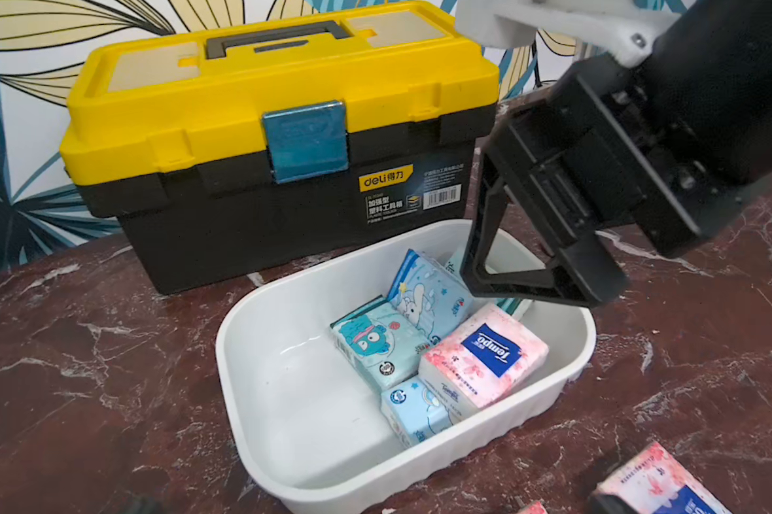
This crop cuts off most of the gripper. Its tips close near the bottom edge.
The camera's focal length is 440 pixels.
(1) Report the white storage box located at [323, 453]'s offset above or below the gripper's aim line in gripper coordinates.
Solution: 16.1 centimetres down
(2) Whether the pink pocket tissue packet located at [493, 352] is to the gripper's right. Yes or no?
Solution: yes
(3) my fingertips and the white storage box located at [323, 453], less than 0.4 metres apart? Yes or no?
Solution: yes
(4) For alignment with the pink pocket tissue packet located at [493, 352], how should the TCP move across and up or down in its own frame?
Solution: 8.0 centimetres right, then 9.3 centimetres down
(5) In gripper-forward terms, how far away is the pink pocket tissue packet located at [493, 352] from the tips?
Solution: around 17.4 centimetres
